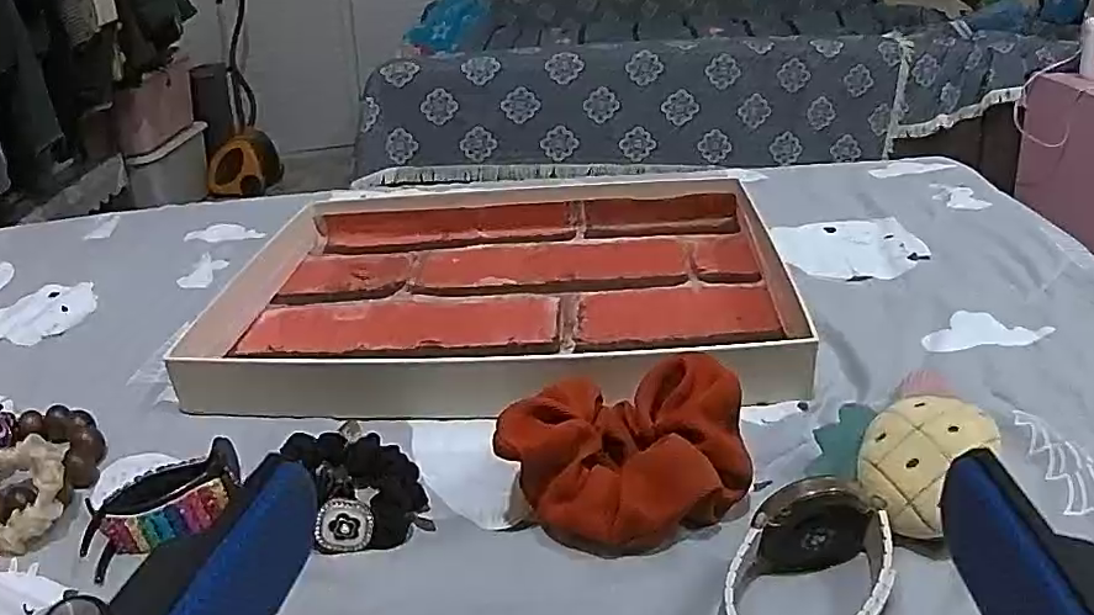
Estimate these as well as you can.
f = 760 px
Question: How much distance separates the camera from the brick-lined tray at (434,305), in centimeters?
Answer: I'd estimate 46.0 cm.

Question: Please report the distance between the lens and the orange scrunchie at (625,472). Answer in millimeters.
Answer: The depth is 268 mm.

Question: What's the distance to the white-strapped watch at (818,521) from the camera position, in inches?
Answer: 9.6 in from the camera.

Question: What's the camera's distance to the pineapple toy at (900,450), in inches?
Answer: 10.2 in.

